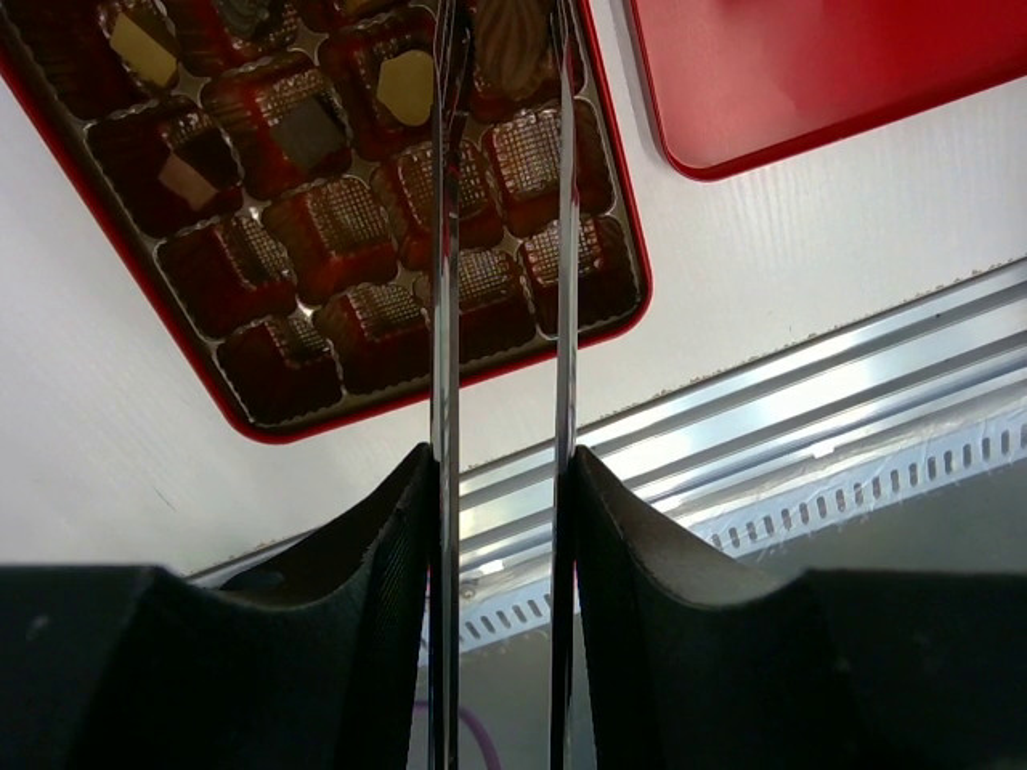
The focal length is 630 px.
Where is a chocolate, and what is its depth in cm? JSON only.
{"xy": [511, 28], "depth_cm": 20.4}
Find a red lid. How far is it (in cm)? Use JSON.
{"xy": [758, 81], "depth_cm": 26.3}
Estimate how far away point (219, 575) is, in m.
0.372
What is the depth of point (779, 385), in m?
0.337
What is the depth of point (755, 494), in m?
0.369
